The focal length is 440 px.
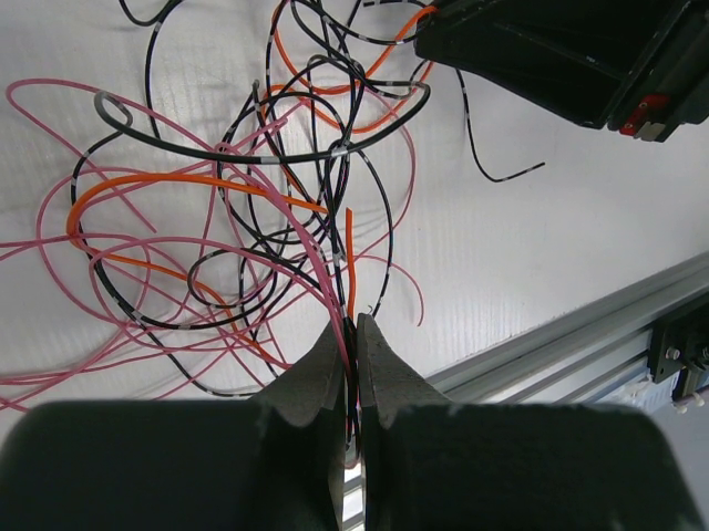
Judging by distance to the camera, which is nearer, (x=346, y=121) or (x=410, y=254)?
(x=346, y=121)

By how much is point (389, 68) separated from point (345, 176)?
0.06m

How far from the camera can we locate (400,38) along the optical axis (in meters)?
0.20

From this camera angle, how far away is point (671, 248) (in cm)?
37.5

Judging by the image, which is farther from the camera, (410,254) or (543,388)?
(543,388)

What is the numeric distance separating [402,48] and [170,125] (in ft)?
0.37

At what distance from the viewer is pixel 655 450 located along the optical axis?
1.17 inches

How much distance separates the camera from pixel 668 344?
0.40 m

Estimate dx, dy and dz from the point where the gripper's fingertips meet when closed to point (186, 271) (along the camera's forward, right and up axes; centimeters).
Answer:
(3.3, -6.4, 2.0)

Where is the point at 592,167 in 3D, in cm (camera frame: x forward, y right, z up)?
(29.1, 17.2, 7.7)

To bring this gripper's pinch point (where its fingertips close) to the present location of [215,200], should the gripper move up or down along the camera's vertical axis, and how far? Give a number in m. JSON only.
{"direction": "up", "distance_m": 0.049}

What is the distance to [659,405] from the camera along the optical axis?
0.45 metres

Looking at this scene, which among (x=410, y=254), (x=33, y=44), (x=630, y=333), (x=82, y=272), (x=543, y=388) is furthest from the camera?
(x=630, y=333)

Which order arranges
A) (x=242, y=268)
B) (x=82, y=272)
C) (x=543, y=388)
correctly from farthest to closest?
(x=543, y=388), (x=242, y=268), (x=82, y=272)

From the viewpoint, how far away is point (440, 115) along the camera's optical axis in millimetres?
220

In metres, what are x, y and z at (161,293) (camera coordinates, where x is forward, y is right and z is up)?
(0.180, -0.075, -0.006)

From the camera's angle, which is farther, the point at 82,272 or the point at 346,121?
the point at 346,121

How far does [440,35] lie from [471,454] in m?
0.17

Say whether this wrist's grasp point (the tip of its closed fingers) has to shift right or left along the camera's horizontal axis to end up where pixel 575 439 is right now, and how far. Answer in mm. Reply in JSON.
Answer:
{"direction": "right", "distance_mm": 18}

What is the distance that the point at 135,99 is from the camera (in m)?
0.16

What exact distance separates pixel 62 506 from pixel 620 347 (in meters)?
0.44

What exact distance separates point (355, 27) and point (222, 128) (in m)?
0.07

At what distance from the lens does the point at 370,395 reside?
0.259ft

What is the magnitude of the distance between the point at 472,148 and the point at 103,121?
17.8cm

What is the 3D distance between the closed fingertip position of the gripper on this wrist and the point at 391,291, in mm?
94

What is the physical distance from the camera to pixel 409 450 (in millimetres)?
33

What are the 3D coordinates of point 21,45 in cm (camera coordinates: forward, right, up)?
(13.8, -10.2, 7.4)
